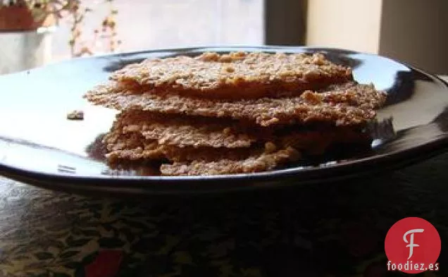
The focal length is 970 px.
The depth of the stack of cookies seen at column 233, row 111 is 32 cm.
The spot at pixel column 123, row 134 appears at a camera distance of 34 cm.
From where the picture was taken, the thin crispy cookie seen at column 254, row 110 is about 32 cm away.
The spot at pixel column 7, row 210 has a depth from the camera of 33 cm.
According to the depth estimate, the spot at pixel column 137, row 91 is 35 cm from the camera.
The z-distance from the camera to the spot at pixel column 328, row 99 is 34 cm.
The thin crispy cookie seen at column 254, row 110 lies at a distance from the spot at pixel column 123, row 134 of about 5 cm.
